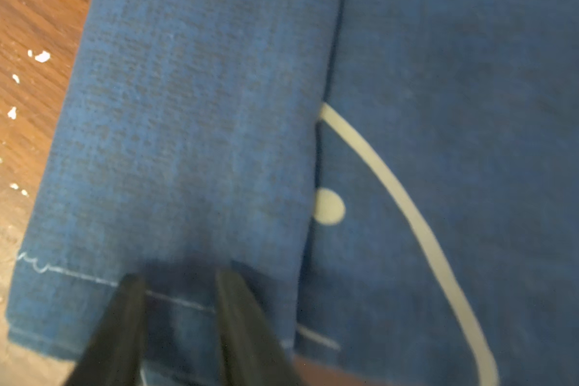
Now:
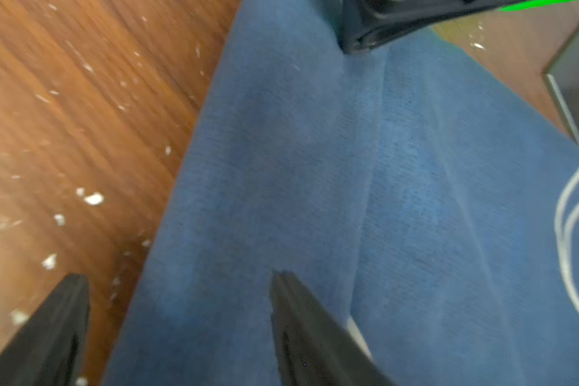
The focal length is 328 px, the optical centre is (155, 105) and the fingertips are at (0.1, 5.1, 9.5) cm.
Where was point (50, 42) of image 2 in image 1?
out of view
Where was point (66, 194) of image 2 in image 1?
[18, 57]
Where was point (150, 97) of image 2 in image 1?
out of view
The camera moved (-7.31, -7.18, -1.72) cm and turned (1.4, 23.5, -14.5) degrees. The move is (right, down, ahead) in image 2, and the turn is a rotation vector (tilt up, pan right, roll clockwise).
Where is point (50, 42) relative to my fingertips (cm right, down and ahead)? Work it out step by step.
Same point in image 1: out of view, so can't triangulate
Depth by eye ≈ 13.8 cm
Right of the camera ≈ -4.4 cm
Down from the camera ≈ -2.5 cm
Offset = (right, down, depth) - fingertips = (-4.4, -2.5, 13.8) - (0.1, 5.1, 9.5) = (-4.5, -7.6, 4.3) cm
Between the fingers? no
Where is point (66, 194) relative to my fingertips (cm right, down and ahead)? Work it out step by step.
Same point in image 1: (18, 57)
Lens distortion: small
Without the rotation = (18, 57) rotated by (-1.4, -23.5, 14.5) degrees = (-159, -12)
Disparity in x = -159 - 66 = -225 px
Pixels from centre = -159 - 155 = -314 px
Depth = (focal length · move right - pixels from centre · move ahead) / disparity = (328 · (-7.31) - (-314) · (-1.72)) / (-225) = (-2397.68 - 540.08) / (-225) = -2937.76 / (-225) = 13.1 cm
Right of the camera ≈ -3.6 cm
Down from the camera ≈ 3.3 cm
Offset = (right, down, depth) - fingertips = (-3.6, 3.3, 13.1) - (0.1, 5.1, 9.5) = (-3.7, -1.8, 3.6) cm
Between the fingers? no
